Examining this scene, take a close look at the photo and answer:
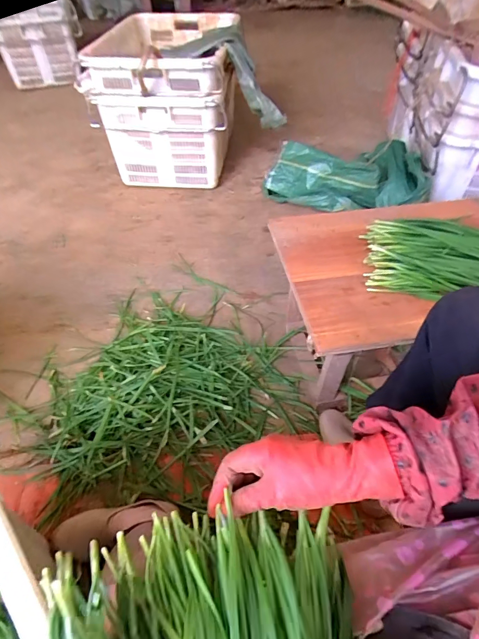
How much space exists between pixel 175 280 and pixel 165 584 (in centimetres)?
91.2

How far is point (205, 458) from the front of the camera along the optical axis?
783mm

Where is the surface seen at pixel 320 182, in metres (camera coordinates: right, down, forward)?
(0.270, -0.456, 1.262)

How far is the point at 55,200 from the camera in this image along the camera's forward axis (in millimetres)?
1428

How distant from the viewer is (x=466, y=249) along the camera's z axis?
0.705m

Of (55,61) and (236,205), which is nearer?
(236,205)

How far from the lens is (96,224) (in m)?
1.334

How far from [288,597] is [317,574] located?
46mm

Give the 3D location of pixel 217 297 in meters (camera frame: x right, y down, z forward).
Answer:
(-0.065, -0.067, 1.138)

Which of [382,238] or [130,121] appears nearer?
[382,238]

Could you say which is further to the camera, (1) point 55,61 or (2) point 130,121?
(1) point 55,61

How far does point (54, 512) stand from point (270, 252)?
2.966 ft

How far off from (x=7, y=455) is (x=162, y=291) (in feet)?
1.844

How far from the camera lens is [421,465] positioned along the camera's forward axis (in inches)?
12.48

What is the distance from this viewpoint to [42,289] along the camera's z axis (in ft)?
3.738

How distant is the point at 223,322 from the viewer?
104.8 cm

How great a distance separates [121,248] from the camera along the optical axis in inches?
47.87

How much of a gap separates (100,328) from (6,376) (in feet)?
0.813

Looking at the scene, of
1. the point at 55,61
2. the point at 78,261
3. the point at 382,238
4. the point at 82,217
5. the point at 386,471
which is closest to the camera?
the point at 386,471

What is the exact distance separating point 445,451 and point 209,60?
47.09 inches

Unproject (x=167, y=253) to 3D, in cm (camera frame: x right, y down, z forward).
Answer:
(-23.2, -21.2, 122.5)

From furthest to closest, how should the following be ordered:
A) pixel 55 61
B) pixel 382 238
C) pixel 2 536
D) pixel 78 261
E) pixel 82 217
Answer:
1. pixel 55 61
2. pixel 82 217
3. pixel 78 261
4. pixel 382 238
5. pixel 2 536

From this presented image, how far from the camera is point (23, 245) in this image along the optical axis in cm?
127.4
